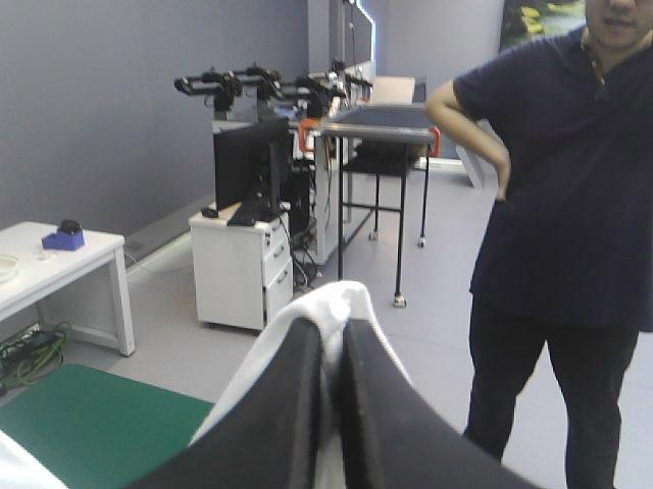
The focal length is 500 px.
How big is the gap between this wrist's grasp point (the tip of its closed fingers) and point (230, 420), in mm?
49

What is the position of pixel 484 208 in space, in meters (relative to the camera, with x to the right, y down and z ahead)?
(1.352, -0.109, 4.303)

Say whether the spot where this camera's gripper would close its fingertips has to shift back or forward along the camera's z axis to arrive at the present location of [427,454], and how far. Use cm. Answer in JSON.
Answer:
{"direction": "back", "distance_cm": 5.6}

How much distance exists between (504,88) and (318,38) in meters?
4.146

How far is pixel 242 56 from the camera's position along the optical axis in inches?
153.30

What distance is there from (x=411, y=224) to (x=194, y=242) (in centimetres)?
200.9

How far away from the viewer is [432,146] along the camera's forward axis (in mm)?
2496

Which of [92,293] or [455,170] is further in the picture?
[455,170]

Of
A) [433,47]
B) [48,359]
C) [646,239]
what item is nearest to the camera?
[646,239]

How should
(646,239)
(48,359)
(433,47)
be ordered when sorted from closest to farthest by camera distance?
(646,239)
(48,359)
(433,47)

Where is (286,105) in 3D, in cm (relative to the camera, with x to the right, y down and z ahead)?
(-23.1, -68.3, 297.2)

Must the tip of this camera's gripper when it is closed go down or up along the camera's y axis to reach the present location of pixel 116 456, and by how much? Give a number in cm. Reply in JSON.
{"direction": "down", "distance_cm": 36.1}

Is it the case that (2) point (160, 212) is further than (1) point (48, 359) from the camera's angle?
Yes

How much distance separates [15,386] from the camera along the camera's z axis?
2.161m

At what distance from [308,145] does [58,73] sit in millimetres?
1244

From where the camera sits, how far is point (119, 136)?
9.315 feet

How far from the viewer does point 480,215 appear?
411.8 centimetres

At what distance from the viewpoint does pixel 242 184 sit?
229.8 cm

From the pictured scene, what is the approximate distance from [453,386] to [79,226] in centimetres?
169.9

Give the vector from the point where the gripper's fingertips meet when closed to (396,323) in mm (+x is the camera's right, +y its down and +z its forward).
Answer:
(366, 498, 2482)

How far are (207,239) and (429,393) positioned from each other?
3.887 ft

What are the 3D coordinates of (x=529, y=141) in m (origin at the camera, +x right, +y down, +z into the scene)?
(0.425, -0.167, 1.059)

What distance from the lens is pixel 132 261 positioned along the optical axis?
121.39 inches

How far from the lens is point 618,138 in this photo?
98.6 cm

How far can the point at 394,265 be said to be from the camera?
3234mm

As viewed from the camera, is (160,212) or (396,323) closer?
(396,323)
